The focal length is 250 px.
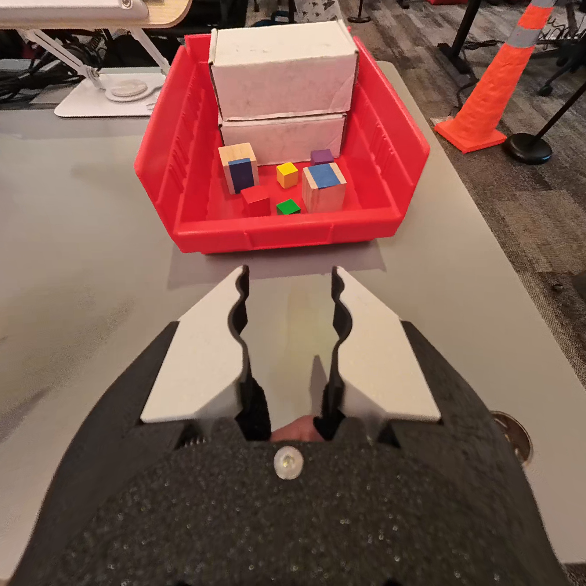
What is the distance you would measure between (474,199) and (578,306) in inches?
24.65

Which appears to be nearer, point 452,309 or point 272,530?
point 272,530

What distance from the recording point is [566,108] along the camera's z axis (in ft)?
4.00

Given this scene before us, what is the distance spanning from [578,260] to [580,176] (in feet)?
2.12

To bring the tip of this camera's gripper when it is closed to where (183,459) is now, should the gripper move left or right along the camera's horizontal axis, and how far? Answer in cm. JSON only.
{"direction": "left", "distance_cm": 2.1}

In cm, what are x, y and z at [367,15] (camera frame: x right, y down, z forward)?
(82.2, -308.5, 272.9)

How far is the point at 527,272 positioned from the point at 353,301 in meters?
1.30

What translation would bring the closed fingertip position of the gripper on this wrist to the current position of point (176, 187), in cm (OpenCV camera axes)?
(-10.5, -8.1, 7.2)

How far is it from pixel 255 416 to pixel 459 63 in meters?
2.95

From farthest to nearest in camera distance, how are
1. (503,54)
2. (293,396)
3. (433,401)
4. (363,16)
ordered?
(363,16) → (503,54) → (293,396) → (433,401)

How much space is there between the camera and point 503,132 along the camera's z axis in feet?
4.97

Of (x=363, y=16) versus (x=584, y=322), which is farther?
(x=363, y=16)

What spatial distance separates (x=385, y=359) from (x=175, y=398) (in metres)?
0.06

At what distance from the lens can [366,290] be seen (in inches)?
4.31

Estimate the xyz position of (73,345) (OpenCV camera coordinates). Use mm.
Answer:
(-192, 46, 215)

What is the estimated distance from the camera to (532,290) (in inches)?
37.91

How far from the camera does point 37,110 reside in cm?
43.1

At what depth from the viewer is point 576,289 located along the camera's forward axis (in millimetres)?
961

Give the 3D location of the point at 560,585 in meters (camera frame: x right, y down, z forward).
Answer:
(0.042, 0.046, 0.039)

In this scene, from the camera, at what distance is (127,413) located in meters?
0.06

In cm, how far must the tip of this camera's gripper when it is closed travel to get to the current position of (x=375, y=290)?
12.0

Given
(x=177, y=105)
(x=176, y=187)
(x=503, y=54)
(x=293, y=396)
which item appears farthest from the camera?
(x=503, y=54)

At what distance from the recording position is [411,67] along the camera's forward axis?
2.03m

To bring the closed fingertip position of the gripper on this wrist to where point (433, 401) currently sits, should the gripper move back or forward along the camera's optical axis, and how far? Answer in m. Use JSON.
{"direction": "back", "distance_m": 0.087}

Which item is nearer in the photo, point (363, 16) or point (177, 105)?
point (177, 105)

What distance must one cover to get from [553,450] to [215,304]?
0.25 metres

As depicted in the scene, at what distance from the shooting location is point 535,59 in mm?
2068
